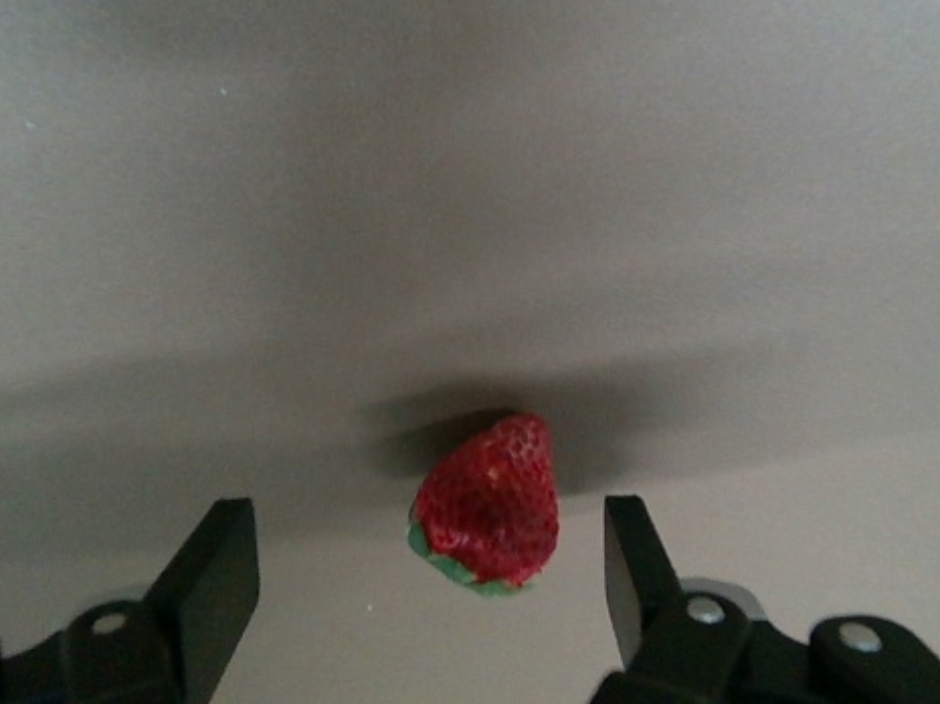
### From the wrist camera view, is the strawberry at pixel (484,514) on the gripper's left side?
no

